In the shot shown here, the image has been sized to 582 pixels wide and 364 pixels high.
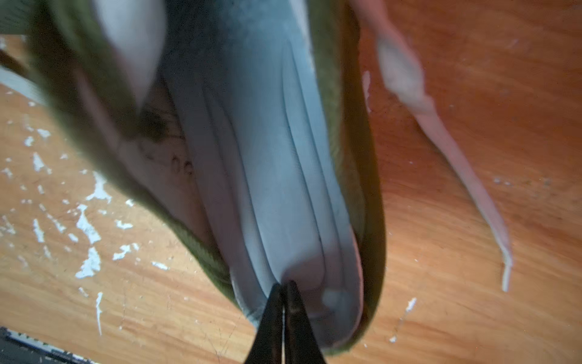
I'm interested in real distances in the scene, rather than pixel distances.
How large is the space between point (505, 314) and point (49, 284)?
37.3 cm

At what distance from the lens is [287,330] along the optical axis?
70mm

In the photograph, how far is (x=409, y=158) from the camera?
12.4 centimetres

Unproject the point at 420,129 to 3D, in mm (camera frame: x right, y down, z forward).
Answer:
(79, -26, 119)

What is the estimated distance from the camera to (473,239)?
0.132 meters

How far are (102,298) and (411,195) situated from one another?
0.267 m

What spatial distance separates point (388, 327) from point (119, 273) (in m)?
0.224

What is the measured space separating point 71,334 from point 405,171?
13.03 inches

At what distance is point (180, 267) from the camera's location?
0.165 metres

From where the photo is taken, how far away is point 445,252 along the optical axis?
0.137 meters

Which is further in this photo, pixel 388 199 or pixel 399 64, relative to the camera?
pixel 388 199

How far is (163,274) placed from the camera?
16.9 cm

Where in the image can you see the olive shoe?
(372, 220)

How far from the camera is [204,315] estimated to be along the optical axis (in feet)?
0.575

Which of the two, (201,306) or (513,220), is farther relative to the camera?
(201,306)

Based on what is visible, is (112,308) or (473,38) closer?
(473,38)

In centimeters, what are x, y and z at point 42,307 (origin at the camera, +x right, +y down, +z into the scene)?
(-23.3, 11.7, 19.6)

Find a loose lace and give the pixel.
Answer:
(456, 150)

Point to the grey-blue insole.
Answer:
(267, 157)

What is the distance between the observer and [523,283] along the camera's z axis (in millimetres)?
136
